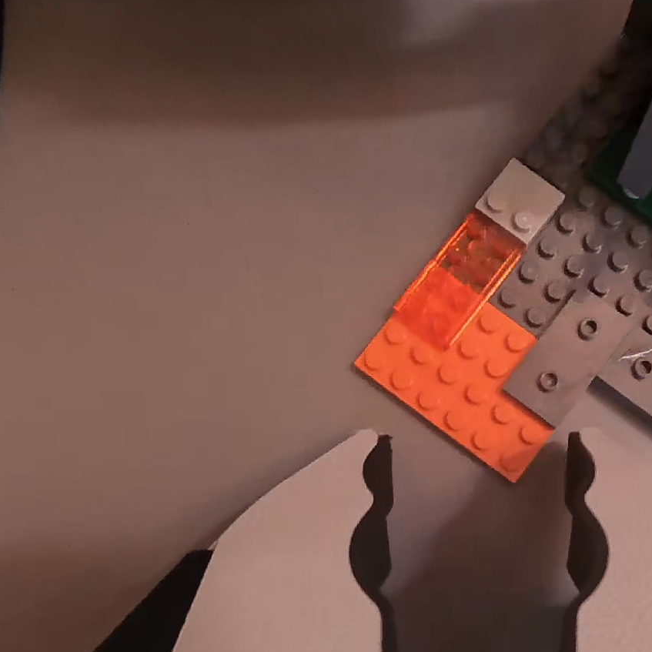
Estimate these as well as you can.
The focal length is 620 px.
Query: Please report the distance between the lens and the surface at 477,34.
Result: Around 0.181 metres
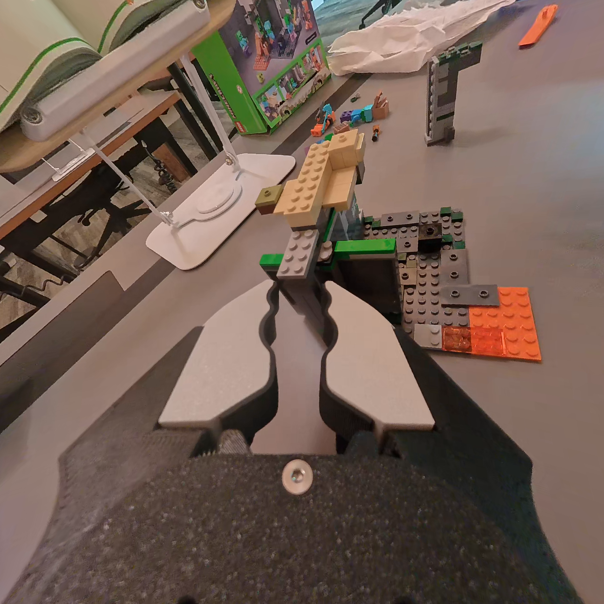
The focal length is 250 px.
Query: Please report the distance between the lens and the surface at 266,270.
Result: Around 0.163 metres
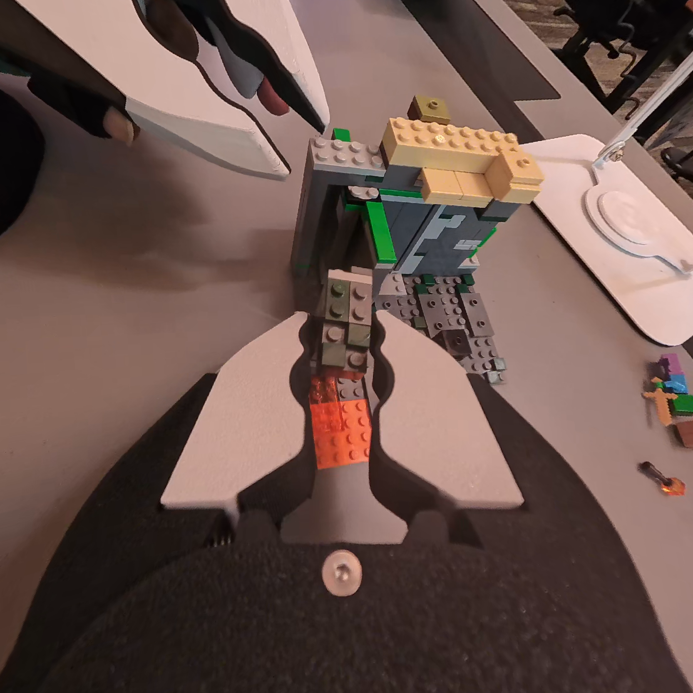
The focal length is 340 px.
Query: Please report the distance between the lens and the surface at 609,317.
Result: Around 0.268 metres
